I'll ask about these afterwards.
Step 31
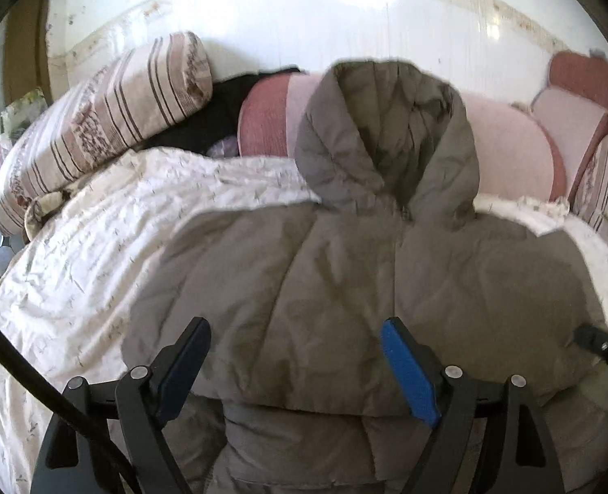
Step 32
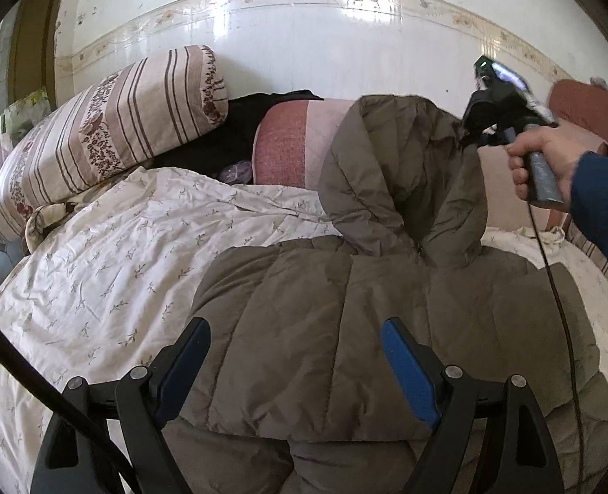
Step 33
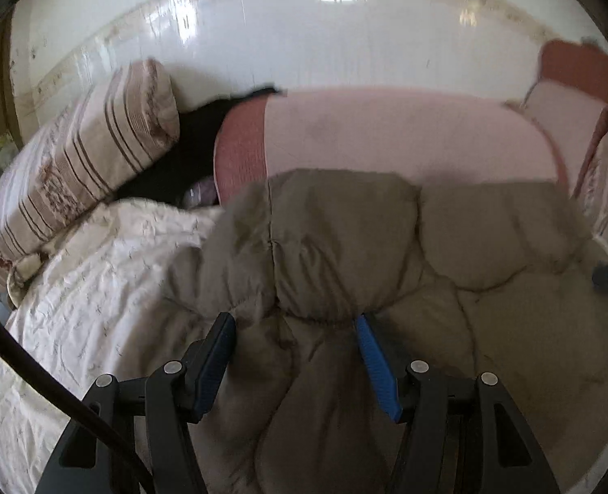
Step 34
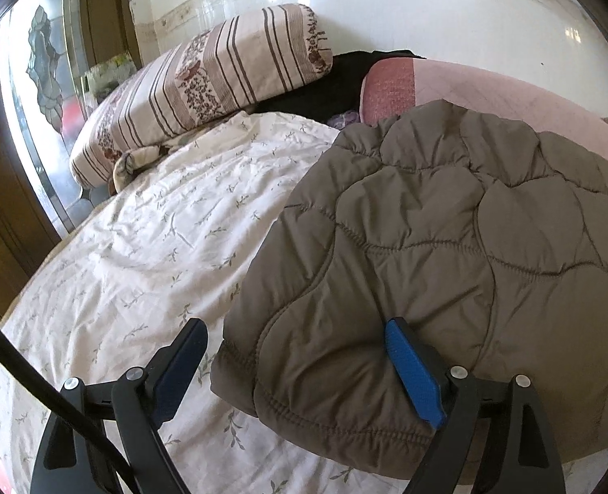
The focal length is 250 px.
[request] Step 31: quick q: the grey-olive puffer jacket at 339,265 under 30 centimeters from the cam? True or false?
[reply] true
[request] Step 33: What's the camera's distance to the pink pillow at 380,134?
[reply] ~34.3 centimeters
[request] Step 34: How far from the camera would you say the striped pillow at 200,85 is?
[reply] ~39.4 centimeters
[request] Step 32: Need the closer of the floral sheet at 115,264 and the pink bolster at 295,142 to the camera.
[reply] the floral sheet
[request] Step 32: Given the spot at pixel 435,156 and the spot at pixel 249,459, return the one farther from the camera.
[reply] the spot at pixel 435,156
